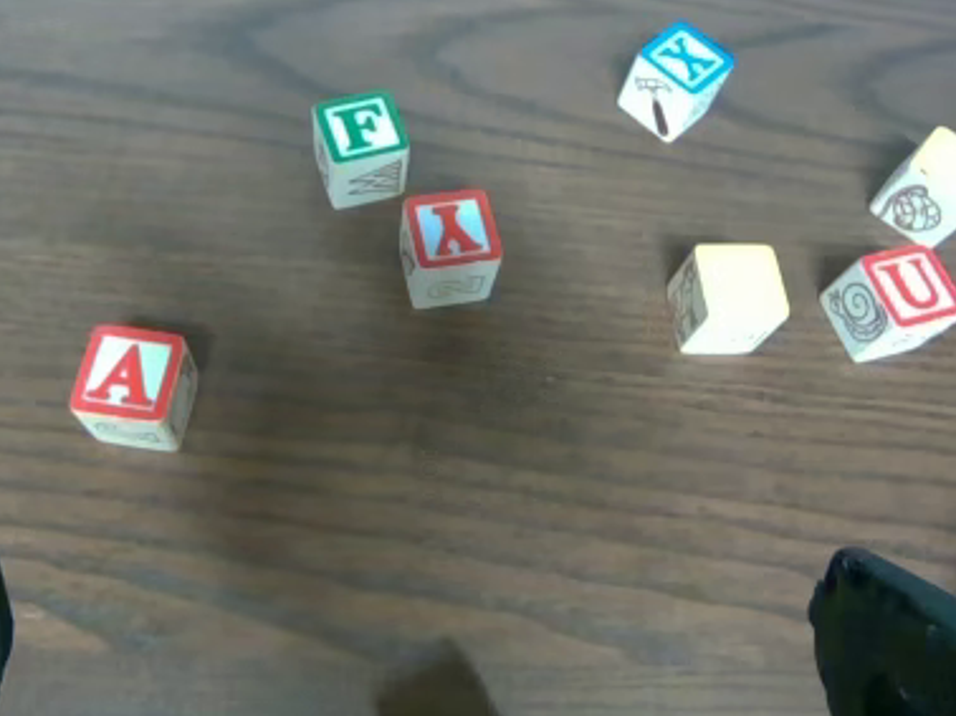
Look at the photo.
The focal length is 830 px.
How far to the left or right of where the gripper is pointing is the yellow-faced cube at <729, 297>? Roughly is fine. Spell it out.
One hundred twelve millimetres right.

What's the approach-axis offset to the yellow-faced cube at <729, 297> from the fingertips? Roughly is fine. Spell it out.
One hundred eighty-seven millimetres.

